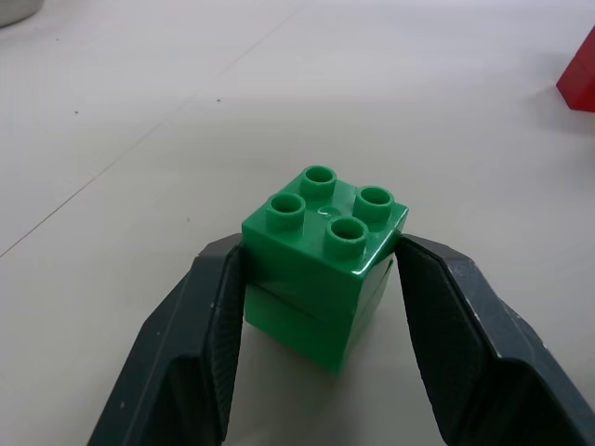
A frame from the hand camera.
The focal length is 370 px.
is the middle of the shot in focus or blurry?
Mostly in focus
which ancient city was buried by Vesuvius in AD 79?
Pompeii was buried by the eruption, along with Herculaneum.
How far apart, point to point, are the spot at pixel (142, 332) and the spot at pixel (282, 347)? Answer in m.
0.047 metres
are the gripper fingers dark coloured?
Yes, both fingers are dark.
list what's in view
Green studded toy brickwork between two dark gripper fingers, a pale tabletop, part of a red object at the right edge, and part of a greyish object in the top left corner.
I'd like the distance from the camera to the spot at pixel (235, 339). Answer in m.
0.083 metres
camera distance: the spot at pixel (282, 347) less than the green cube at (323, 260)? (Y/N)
N
